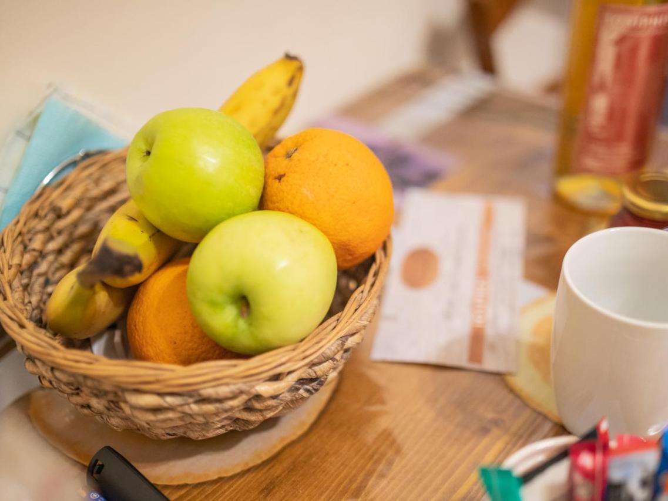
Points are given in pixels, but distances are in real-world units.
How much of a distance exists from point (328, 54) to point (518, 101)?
0.98 feet

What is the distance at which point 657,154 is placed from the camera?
757mm

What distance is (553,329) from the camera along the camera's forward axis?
1.36ft

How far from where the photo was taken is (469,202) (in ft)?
2.35

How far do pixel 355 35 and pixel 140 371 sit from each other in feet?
2.30

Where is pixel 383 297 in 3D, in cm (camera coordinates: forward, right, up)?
(60, 5, -5)

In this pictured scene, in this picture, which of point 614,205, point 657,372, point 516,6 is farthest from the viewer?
point 516,6

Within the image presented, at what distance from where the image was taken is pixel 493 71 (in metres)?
1.10

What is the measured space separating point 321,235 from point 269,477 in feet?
0.59

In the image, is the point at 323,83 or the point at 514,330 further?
the point at 323,83

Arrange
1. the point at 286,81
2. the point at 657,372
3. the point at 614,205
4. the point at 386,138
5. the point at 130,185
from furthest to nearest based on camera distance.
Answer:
1. the point at 386,138
2. the point at 614,205
3. the point at 286,81
4. the point at 130,185
5. the point at 657,372

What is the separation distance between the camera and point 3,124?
1.78ft

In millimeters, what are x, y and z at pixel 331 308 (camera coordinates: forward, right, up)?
(504, -2, -49)

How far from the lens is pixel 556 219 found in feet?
2.23

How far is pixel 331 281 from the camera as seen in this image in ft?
1.31

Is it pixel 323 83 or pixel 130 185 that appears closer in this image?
pixel 130 185

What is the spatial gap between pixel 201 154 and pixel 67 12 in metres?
0.28

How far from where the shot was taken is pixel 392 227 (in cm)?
69

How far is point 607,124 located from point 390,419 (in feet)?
1.35

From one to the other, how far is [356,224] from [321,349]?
0.10 meters

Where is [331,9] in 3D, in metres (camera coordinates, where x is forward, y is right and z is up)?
(0.85, 0.00, 0.34)

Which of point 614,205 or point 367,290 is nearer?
point 367,290

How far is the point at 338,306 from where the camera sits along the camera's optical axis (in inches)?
20.0
